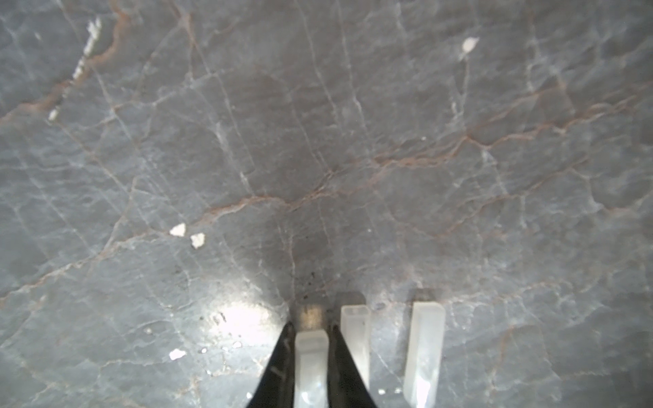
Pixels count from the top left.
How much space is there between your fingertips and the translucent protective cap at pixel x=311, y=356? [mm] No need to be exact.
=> 15 mm.
